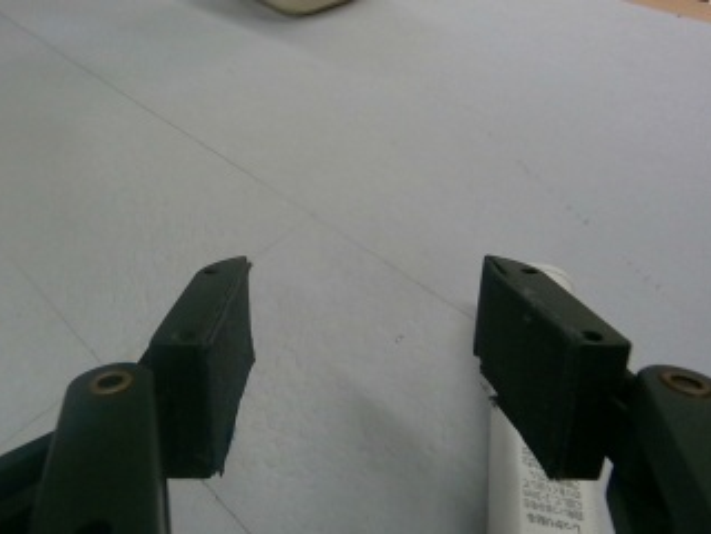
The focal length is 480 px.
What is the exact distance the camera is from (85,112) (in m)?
0.229

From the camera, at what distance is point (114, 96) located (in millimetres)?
238

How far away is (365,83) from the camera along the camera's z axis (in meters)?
0.256

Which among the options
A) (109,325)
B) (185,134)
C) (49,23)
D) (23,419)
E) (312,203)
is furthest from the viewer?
(49,23)

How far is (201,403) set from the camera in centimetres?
7.0

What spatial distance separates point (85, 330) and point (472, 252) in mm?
137

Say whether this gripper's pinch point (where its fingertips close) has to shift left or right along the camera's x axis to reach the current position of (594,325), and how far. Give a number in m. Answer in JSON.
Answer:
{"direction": "right", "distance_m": 0.035}

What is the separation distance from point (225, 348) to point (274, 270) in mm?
96

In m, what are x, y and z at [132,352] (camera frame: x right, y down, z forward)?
(-0.070, 0.027, 0.147)

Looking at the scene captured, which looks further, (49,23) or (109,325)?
(49,23)

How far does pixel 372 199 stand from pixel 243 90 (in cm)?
10.4

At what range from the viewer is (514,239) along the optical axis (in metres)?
0.188

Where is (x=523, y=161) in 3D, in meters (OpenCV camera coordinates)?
(0.074, -0.047, 0.219)

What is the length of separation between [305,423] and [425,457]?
3.4 centimetres

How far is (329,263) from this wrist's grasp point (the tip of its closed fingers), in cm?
6.3

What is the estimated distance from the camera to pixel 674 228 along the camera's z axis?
0.197 m

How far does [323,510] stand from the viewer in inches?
4.81

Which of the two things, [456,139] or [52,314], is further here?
[456,139]

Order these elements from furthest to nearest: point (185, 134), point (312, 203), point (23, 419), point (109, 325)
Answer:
point (185, 134)
point (312, 203)
point (109, 325)
point (23, 419)

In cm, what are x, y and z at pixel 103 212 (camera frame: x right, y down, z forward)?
(-10.0, -2.2, 18.5)

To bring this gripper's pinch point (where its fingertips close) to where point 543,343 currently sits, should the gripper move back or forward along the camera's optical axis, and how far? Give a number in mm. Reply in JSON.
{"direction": "back", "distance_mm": 35}

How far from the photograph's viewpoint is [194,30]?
11.42 inches

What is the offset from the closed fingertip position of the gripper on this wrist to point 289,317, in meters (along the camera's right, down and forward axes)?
(-0.023, 0.010, 0.046)

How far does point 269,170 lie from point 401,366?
0.105m

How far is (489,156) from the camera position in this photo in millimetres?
220

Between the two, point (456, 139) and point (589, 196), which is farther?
point (456, 139)

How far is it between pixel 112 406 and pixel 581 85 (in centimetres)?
27.8
